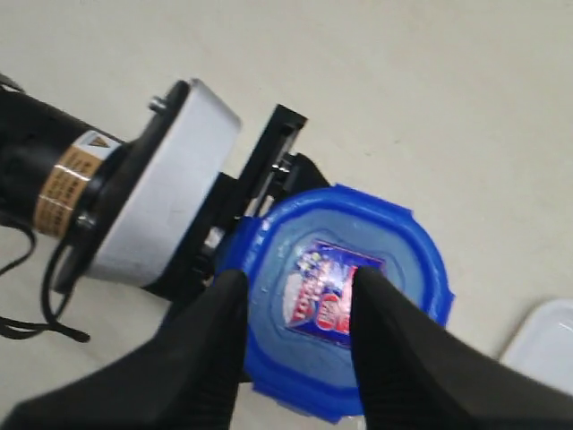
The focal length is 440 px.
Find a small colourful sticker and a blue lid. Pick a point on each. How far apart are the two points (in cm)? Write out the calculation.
Small colourful sticker: at (317, 299), depth ≈ 16.6 cm
Blue lid: at (299, 254), depth ≈ 17.0 cm
Gap across the image ≈ 1.8 cm
Depth gap = 17.0 - 16.6 = 0.4 cm
Straight-line distance = sqrt(gap across the image^2 + depth gap^2) = sqrt(1.8^2 + 0.4^2) = 1.8 cm
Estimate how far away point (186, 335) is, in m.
0.081
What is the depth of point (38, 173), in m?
0.164
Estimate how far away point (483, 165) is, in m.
0.362
